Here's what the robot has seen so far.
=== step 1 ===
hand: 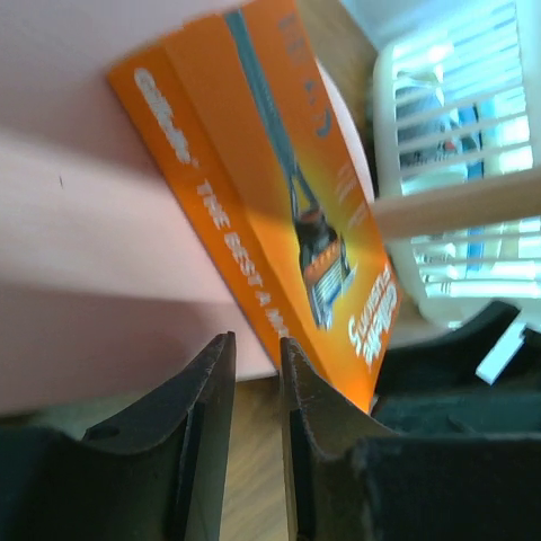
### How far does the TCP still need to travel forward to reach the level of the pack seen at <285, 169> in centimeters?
6.4cm or so.

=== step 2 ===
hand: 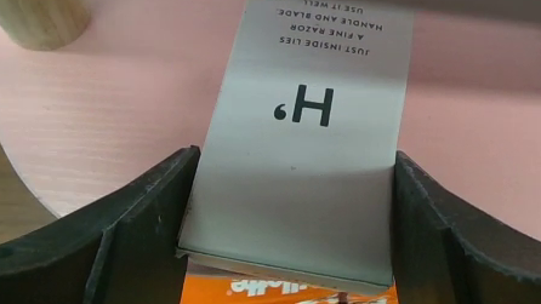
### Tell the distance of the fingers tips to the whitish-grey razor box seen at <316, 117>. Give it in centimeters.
Roughly 2.0cm.

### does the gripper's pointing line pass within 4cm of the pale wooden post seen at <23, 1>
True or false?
false

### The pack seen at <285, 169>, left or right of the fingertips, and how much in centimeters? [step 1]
My estimate is 1.0cm right.

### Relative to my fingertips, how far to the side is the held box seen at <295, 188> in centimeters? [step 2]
Should be 0.2cm right.

